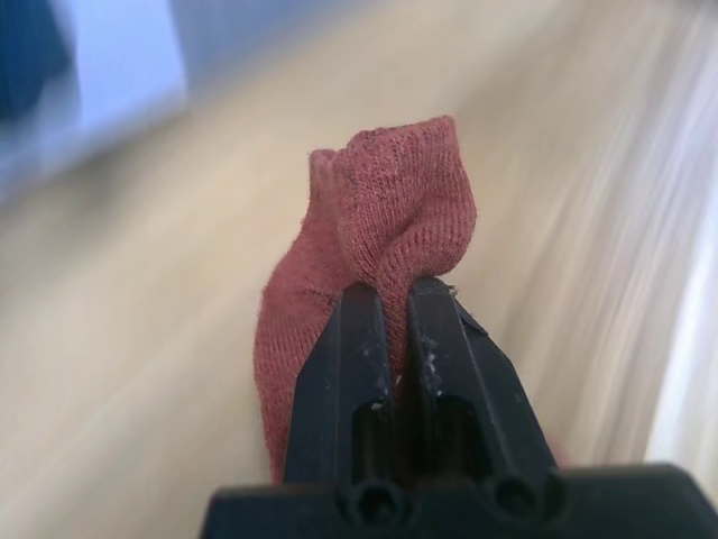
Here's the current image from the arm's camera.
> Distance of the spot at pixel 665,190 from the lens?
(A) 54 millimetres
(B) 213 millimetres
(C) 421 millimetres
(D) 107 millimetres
(B)
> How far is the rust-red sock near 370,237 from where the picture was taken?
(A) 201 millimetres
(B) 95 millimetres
(B)
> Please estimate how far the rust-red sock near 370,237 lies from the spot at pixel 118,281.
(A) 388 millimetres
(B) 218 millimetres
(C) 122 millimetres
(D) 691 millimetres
(C)
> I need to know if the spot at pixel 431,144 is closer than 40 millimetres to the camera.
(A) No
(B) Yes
(A)
